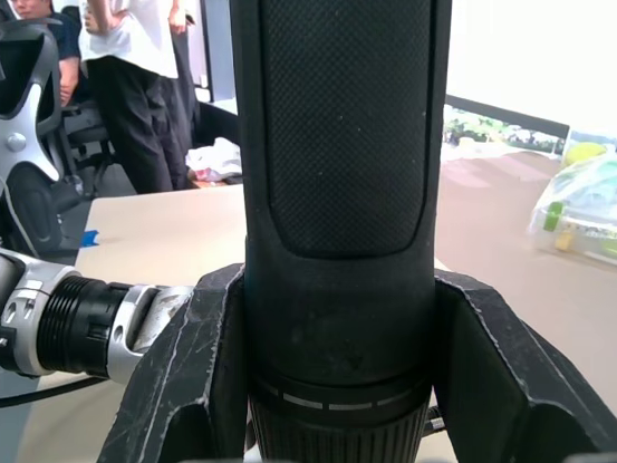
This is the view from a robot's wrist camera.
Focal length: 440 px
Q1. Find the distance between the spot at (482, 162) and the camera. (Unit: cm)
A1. It's roughly 80.5 cm from the lens.

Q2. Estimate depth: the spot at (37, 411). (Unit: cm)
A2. Approximately 28.7 cm.

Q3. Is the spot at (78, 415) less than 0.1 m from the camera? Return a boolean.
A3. False

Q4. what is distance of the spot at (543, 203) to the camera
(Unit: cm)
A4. I'd say 52.7 cm.

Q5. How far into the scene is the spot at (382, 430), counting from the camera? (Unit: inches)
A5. Approximately 3.1 in.

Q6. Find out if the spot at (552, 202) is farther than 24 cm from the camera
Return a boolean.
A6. True

